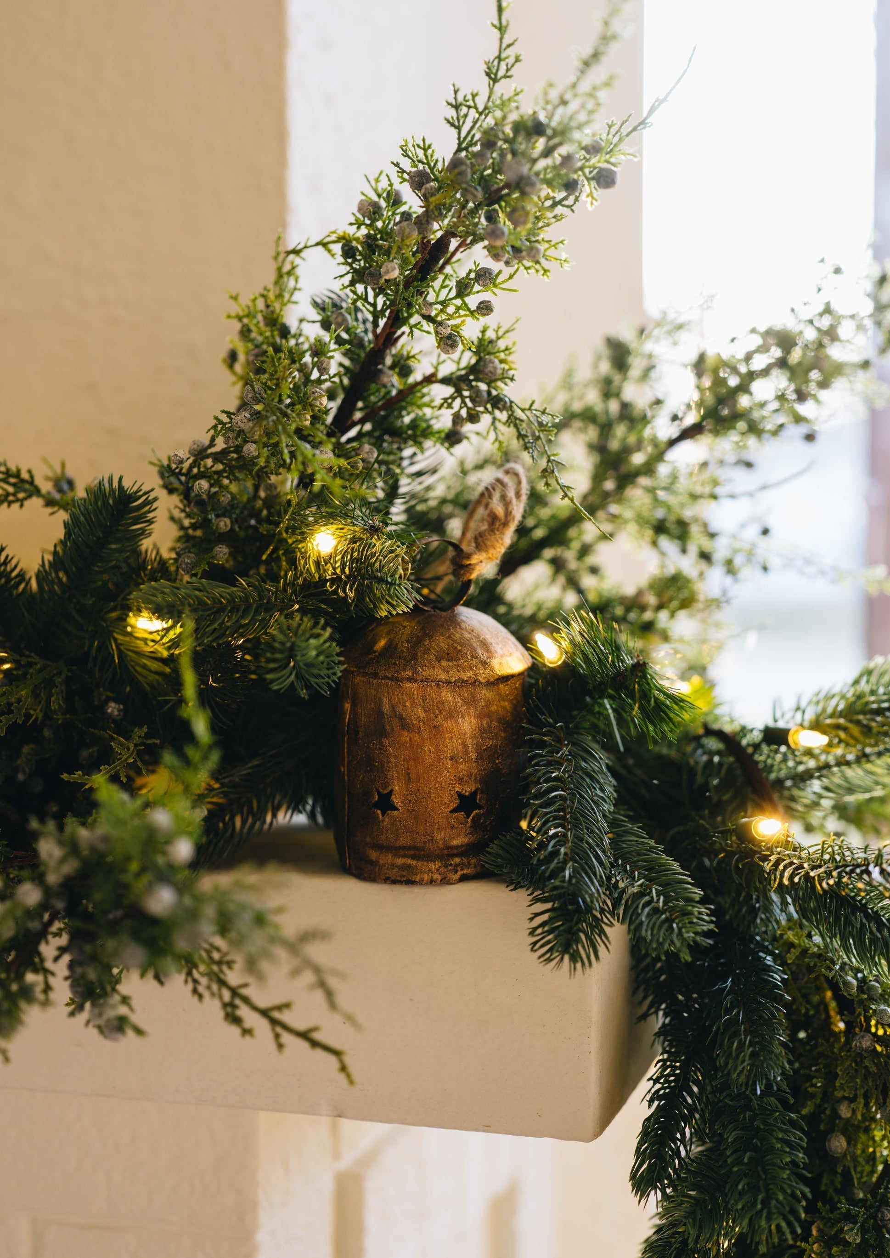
Q: Measure the width of the jute rope loop at 481,534 from the image. Round it. Write numbers in words.
A: two centimetres
Q: narrower than 20 centimetres, the antique gold bell?
A: yes
Q: For real, which is bigger: the jute rope loop at 481,534 or the antique gold bell?
A: the antique gold bell
